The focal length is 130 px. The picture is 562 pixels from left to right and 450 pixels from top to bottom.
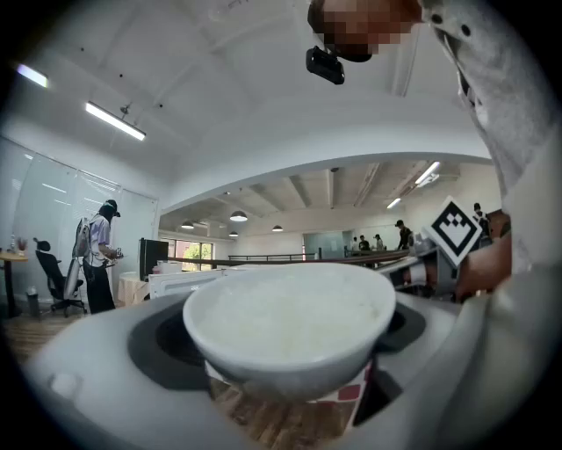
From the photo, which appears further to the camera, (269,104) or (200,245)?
(200,245)

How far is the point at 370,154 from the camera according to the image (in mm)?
1293

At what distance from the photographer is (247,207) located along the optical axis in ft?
18.639

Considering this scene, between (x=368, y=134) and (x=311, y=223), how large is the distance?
460.4 cm

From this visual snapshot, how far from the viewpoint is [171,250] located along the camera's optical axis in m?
4.342

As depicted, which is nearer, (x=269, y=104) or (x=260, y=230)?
(x=269, y=104)

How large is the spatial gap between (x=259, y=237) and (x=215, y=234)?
77.18 inches

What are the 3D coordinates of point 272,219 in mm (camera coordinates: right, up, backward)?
(-509, 272, -6158)

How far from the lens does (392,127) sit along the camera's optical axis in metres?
1.231

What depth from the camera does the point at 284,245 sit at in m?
5.618

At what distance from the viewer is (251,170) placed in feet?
5.882

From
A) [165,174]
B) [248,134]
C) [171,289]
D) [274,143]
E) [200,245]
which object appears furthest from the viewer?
[200,245]

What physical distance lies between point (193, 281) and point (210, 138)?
3.052m

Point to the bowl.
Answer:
(290, 320)

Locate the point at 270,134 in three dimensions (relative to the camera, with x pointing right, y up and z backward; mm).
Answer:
(-210, 1418, -1821)

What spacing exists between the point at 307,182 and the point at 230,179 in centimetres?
337.5

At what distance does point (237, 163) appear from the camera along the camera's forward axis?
191.8 cm

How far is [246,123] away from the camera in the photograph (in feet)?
6.691
